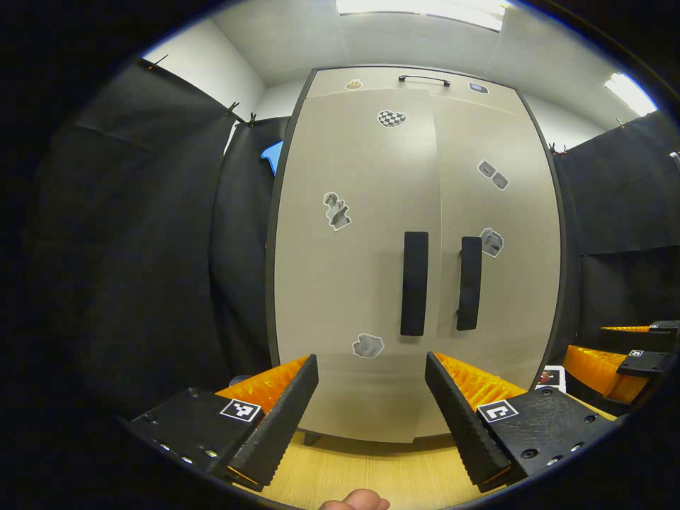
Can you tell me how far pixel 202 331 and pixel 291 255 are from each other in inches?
28.60

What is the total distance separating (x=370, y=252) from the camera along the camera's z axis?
11.48 inches

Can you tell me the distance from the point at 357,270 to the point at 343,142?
8.88 inches

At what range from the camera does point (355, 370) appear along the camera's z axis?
0.922 ft

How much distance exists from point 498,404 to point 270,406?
0.341 ft

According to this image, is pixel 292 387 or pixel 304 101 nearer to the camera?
pixel 292 387

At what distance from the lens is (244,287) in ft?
2.881

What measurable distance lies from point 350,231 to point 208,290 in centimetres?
78.7

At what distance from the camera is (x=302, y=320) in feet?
1.005

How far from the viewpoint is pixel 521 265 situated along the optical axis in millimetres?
245

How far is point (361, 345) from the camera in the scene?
0.283m

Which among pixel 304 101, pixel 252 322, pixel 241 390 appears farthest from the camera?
pixel 252 322

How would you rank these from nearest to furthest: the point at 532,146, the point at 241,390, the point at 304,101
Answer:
the point at 241,390
the point at 532,146
the point at 304,101

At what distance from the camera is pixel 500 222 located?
25.5 centimetres

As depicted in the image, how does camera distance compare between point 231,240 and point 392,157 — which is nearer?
point 392,157

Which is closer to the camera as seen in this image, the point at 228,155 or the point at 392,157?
the point at 392,157

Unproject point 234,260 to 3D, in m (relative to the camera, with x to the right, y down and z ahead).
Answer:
(-0.446, 0.024, 0.882)

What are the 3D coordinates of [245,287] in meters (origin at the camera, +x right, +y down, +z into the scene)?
(-0.399, 0.148, 0.880)

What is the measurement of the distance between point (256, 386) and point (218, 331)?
90.5 cm

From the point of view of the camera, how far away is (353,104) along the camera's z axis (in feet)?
1.061

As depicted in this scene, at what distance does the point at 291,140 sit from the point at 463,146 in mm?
288

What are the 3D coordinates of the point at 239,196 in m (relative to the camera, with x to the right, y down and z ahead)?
(-0.474, -0.299, 0.940)

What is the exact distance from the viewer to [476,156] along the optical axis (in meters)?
0.268
